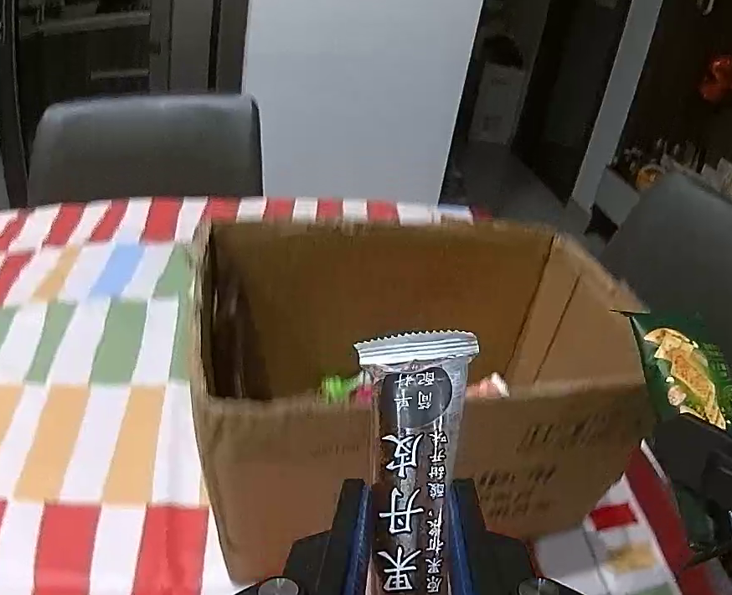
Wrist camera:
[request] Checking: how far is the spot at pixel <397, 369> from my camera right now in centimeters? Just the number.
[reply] 12.6
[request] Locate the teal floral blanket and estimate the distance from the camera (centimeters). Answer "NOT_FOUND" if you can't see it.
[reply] NOT_FOUND
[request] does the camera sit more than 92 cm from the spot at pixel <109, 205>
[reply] No.
